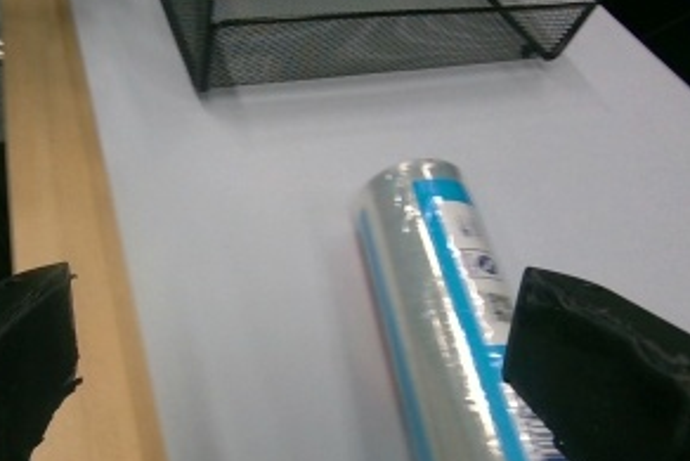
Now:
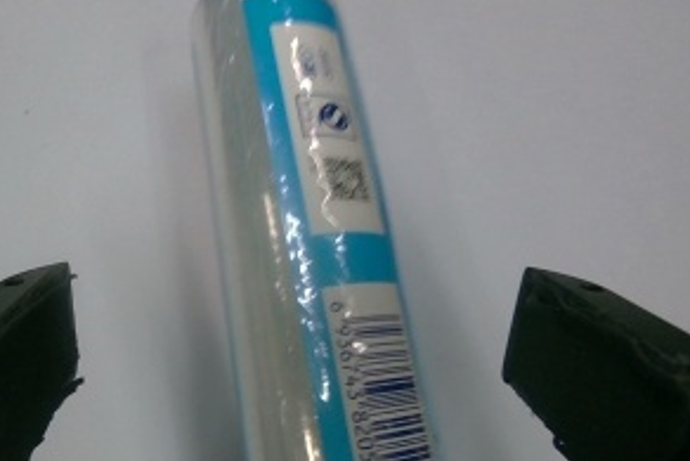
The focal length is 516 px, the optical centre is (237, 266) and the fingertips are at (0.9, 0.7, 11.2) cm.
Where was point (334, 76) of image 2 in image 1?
[482, 237]
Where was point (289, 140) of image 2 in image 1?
[457, 280]
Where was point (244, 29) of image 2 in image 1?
[414, 204]
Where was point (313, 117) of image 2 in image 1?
[474, 264]
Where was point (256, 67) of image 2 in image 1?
[426, 229]
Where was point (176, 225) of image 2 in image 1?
[341, 337]
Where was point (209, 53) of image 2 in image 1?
[383, 217]
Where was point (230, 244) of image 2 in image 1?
[408, 353]
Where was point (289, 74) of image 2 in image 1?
[453, 235]
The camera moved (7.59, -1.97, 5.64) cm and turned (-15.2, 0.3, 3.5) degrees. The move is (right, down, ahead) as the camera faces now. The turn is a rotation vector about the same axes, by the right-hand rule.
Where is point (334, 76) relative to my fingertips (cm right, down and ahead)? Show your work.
In image 1: (482, 237)
Lens distortion: small
Corrected for the turn = (482, 237) rotated by (15.2, -0.3, -3.5) degrees = (486, 78)
Shift in x = 486 - 334 = 152 px
Pixels from centre = 486 - 237 = 249 px
Depth = (focal length * move right - pixels from centre * move ahead) / shift = (516 * 7.59 - 249 * 5.64) / 152 = (3916.44 - 1404.36) / 152 = 2512.08 / 152 = 16.5 cm
Right of the camera = (x - centre x) * depth / focal length = (334 - 237) * 16.5 / 516 = 3.1 cm
Down from the camera = (y - centre y) * depth / focal length = (76 - 266) * 16.5 / 516 = -6.1 cm
From the fingertips = (right, down, depth) - fingertips = (3.1, -6.1, 16.5) - (0.9, 0.7, 11.2) = (2.2, -6.8, 5.3) cm
Would closing now pinch that exact spot? no
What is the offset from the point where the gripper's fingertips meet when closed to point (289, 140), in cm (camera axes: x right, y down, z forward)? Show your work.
In image 1: (457, 280)
Lens distortion: small
Corrected for the turn = (457, 280) rotated by (15.2, -0.3, -3.5) degrees = (457, 127)
Shift in x = 457 - 289 = 168 px
Pixels from centre = 457 - 237 = 220 px
Depth = (focal length * move right - pixels from centre * move ahead) / shift = (516 * 7.59 - 220 * 5.64) / 168 = (3916.44 - 1240.8) / 168 = 2675.64 / 168 = 15.9 cm
Right of the camera = (x - centre x) * depth / focal length = (289 - 237) * 15.9 / 516 = 1.6 cm
Down from the camera = (y - centre y) * depth / focal length = (140 - 266) * 15.9 / 516 = -3.9 cm
From the fingertips = (right, down, depth) - fingertips = (1.6, -3.9, 15.9) - (0.9, 0.7, 11.2) = (0.7, -4.6, 4.7) cm
Would closing now pinch that exact spot? no
